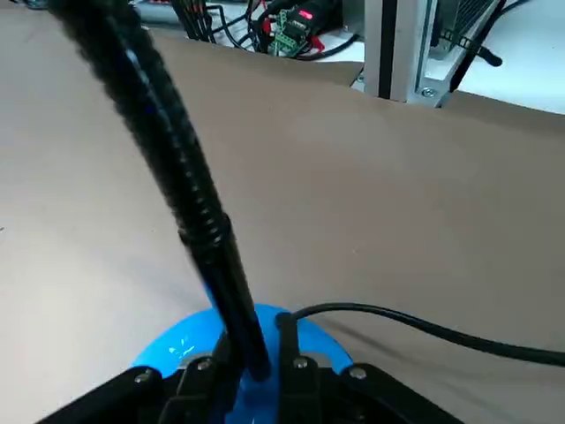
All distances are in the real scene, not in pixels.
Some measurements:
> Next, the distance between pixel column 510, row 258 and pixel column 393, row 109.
About 0.146 meters
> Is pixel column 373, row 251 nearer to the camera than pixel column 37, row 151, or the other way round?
Pixel column 373, row 251
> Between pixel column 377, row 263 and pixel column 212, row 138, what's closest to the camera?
Pixel column 377, row 263
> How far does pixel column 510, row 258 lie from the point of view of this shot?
About 0.194 meters
